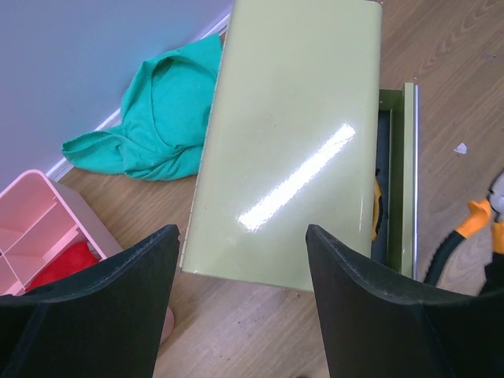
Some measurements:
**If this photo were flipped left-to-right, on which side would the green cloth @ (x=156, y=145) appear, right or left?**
right

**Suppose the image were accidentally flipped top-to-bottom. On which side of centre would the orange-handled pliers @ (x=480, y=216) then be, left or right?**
right

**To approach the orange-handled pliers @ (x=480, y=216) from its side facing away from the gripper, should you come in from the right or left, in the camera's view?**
right

